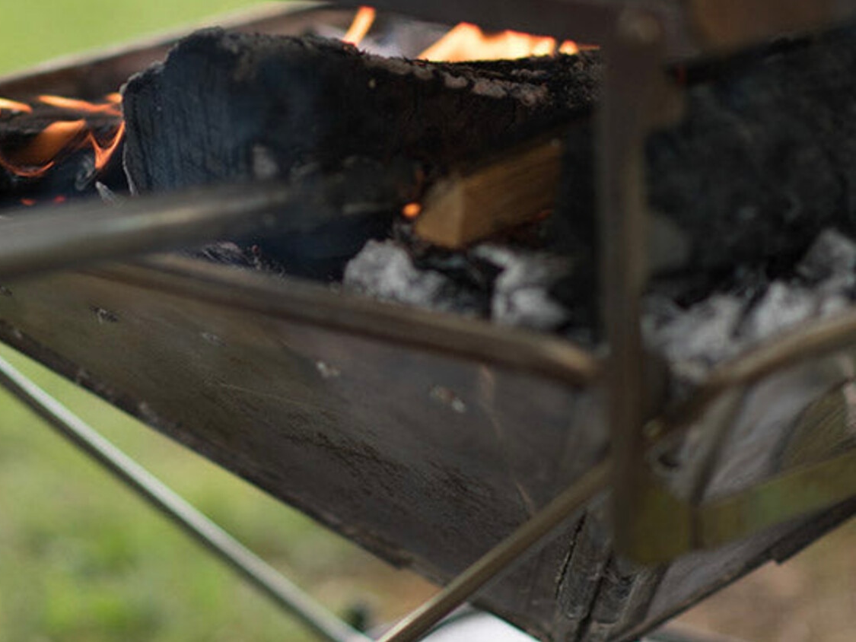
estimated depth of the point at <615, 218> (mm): 1007
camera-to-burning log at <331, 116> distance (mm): 1180
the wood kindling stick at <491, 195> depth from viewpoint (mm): 1125
